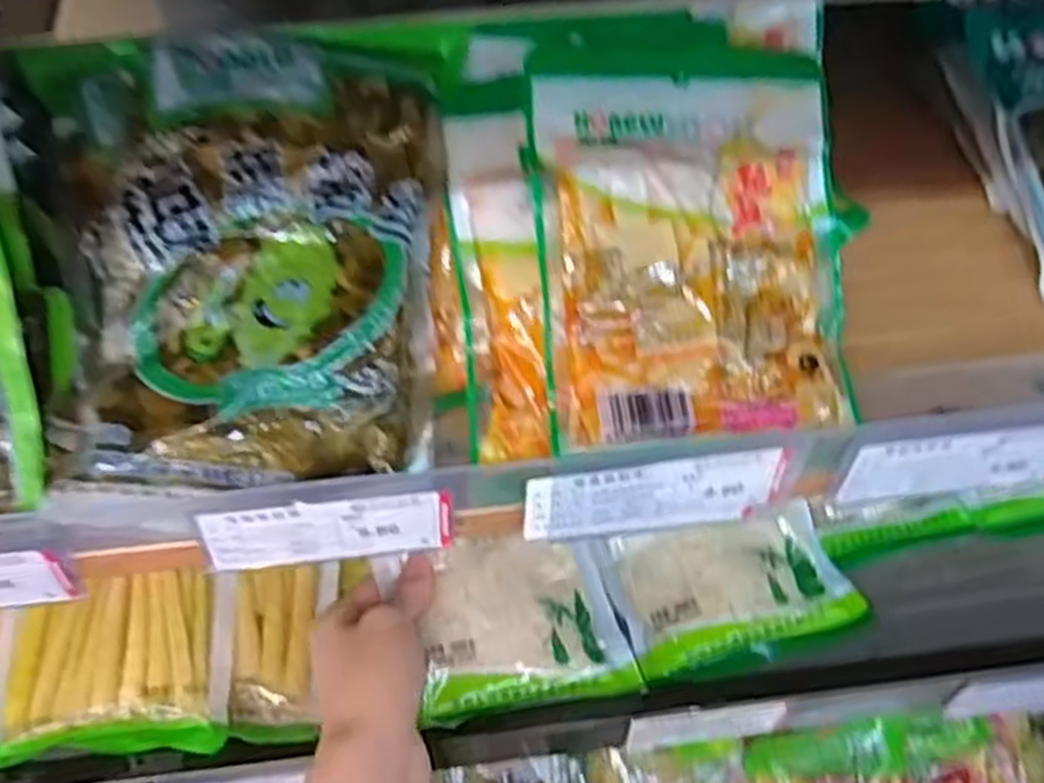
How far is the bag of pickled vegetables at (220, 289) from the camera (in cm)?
39.7
